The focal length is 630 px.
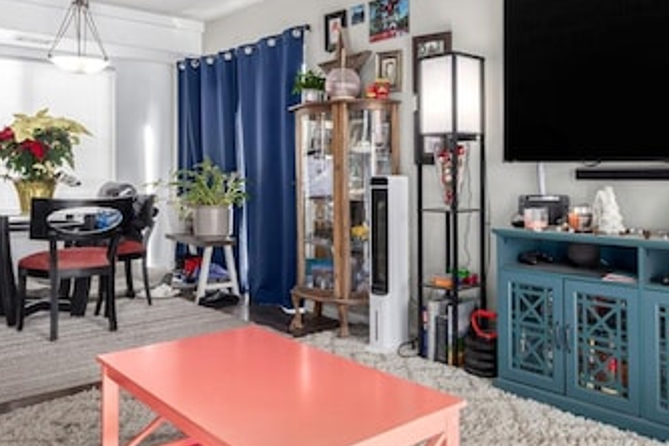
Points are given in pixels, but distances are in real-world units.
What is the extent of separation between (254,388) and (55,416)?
4.19 feet

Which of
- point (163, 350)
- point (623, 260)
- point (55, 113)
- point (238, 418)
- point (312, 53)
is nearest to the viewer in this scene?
point (238, 418)

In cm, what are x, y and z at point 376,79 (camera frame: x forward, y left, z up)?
(387, -27, 90)

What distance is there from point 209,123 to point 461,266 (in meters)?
2.84

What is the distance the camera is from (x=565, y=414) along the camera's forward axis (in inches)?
101

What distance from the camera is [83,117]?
5.76 meters

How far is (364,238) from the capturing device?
376 cm

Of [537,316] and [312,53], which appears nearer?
[537,316]

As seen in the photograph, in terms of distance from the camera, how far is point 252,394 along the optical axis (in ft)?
5.68

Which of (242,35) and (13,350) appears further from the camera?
(242,35)

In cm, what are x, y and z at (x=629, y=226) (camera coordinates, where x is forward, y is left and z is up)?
(275, -132, -1)

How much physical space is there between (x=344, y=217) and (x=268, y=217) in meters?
1.03

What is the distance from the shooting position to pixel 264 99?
4.66 m

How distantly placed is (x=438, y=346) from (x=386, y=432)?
1.88m

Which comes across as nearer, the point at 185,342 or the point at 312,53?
the point at 185,342

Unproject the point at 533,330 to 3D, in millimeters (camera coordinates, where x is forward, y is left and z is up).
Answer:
(2736, -862, -454)

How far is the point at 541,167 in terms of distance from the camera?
302 cm

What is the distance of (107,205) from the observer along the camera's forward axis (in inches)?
156

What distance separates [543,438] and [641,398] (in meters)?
0.41

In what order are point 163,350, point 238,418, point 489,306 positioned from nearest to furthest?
point 238,418 < point 163,350 < point 489,306

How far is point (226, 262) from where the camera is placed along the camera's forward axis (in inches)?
202

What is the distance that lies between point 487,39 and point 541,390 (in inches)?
69.0

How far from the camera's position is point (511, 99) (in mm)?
2999
